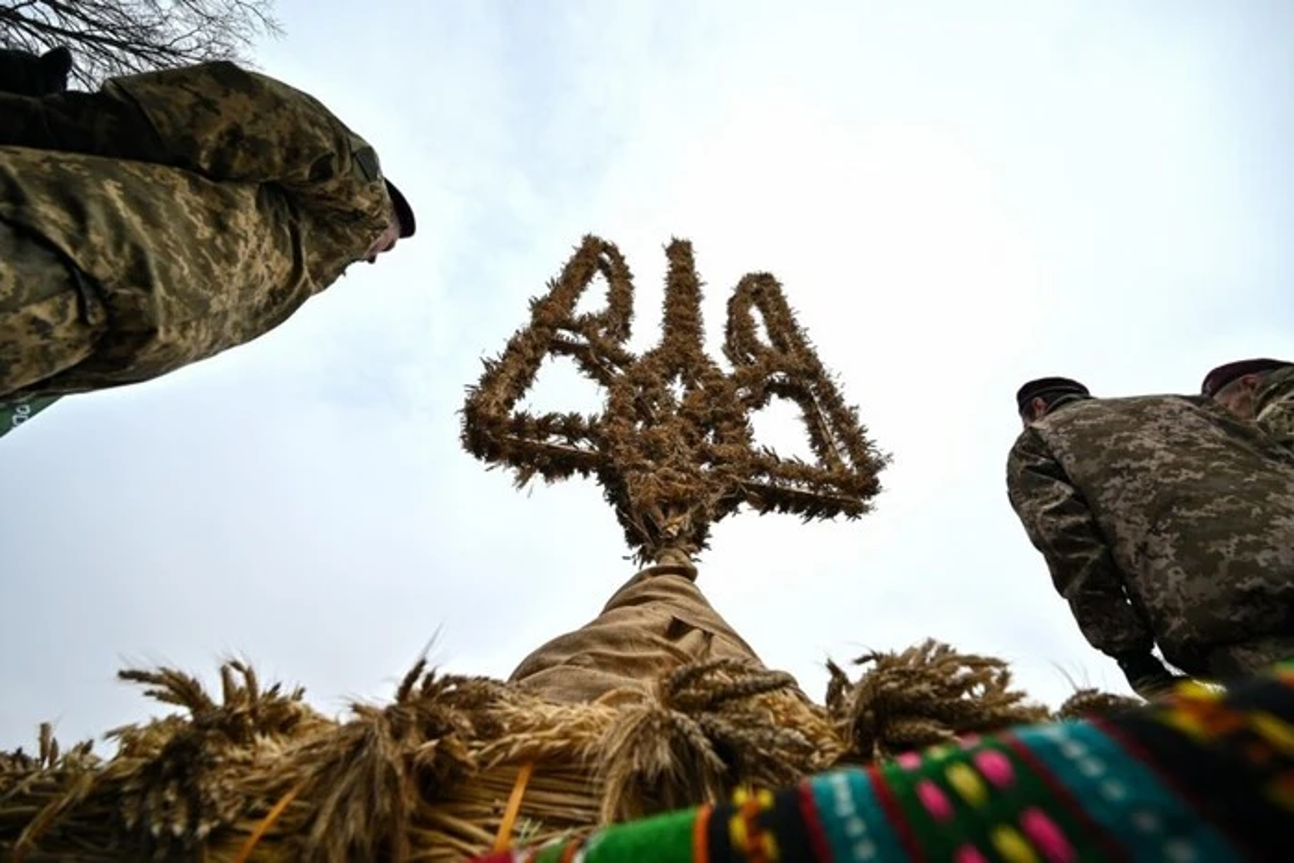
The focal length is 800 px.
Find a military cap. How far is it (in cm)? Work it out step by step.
Location: (1237, 374)
Opposite edges: (1200, 385), (1293, 363)
Size in pixels = √((1293 − 1200)² + (385 − 363)²) = 96 px
Real size ≈ 24.0 cm
Depth = focal length × real size ÷ size in pixels = 800 × 24.0 ÷ 96 = 200.0 cm
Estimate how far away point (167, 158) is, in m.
1.239
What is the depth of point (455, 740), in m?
0.802
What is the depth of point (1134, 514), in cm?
139.6
